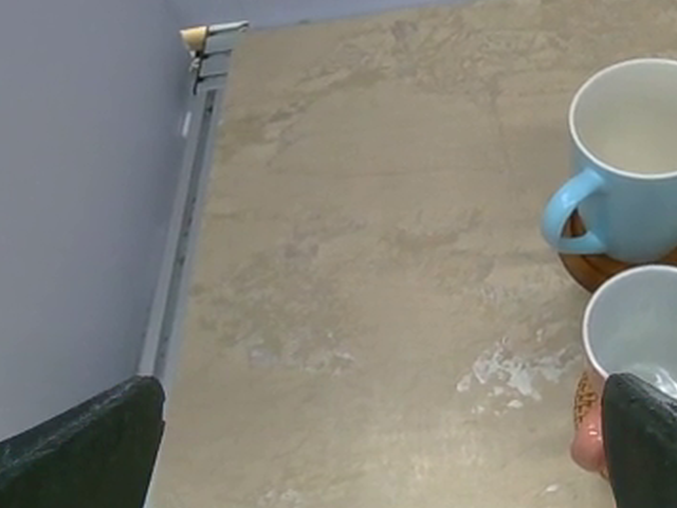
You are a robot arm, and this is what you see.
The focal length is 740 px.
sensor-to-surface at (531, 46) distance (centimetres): 57
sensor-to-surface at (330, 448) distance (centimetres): 44
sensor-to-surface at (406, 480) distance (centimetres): 41
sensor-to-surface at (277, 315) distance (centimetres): 50
